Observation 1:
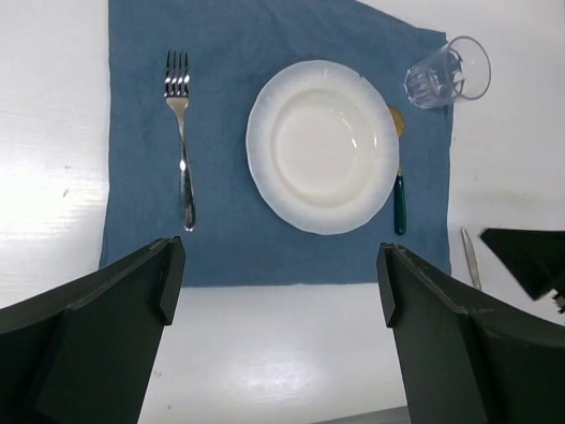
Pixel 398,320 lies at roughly 13.0 cm from the camera.
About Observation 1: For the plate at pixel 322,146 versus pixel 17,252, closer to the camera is pixel 17,252.
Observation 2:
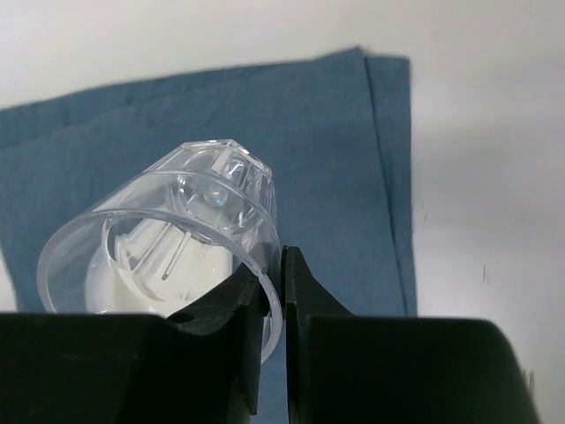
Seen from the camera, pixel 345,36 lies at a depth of 30.5 cm.
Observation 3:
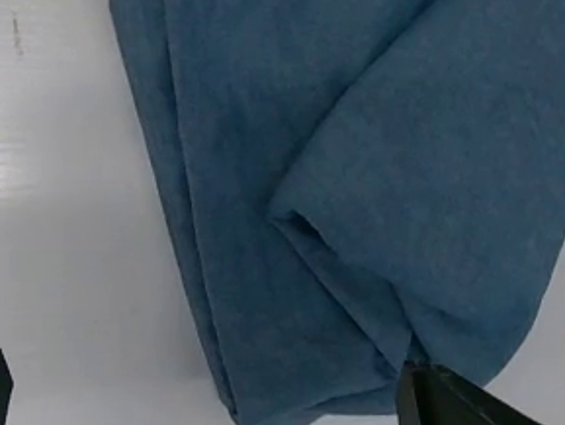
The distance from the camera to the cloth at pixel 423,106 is 31.5 cm.
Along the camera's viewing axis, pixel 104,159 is 32.1 cm out.
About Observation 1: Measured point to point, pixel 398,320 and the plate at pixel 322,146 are 42.0 cm apart.
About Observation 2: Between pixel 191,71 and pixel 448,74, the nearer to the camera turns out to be pixel 448,74.
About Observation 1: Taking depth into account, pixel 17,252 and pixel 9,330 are 39.3 cm apart.
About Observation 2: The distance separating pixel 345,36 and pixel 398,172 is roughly 12.9 cm.
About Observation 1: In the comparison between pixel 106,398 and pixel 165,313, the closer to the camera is pixel 106,398.
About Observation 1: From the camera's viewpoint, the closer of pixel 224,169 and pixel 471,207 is pixel 224,169.
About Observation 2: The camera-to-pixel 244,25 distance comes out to 32.4 cm.
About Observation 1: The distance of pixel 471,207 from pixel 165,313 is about 61.5 cm.
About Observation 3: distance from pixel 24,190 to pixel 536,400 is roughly 26.8 cm
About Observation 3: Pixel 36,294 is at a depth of 31.6 cm.
